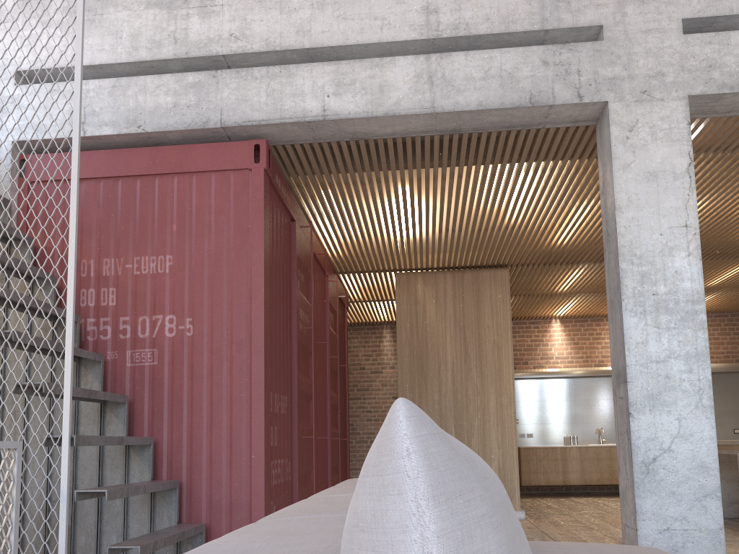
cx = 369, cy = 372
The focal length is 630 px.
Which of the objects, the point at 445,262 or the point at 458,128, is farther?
the point at 445,262

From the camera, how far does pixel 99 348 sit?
4.59 m

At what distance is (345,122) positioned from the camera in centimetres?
455

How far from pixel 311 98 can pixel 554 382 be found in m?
8.19

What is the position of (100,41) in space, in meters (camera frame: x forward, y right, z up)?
(4.74, -2.01, 2.48)

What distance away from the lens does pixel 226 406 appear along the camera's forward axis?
4.46 metres

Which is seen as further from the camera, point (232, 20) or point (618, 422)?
point (232, 20)

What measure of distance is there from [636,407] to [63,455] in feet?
11.3

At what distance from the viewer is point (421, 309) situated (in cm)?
824

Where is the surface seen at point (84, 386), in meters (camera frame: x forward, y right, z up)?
(4.45, -2.00, -0.10)

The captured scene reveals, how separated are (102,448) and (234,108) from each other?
2593mm

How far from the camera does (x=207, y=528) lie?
14.4 feet

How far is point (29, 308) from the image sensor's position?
4.22 m

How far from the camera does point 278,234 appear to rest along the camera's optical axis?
5.14 m

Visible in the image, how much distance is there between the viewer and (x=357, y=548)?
0.52 meters

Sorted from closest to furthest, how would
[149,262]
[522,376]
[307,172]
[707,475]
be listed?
1. [707,475]
2. [149,262]
3. [307,172]
4. [522,376]

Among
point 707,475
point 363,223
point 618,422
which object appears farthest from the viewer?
point 363,223

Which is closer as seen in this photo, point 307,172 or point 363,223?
point 307,172

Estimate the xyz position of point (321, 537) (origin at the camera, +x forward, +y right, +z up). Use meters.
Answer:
(1.06, -0.08, -0.28)

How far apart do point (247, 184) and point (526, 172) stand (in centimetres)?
242

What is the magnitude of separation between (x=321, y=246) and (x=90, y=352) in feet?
11.8

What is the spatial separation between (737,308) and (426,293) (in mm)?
6675

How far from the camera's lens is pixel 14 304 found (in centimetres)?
407
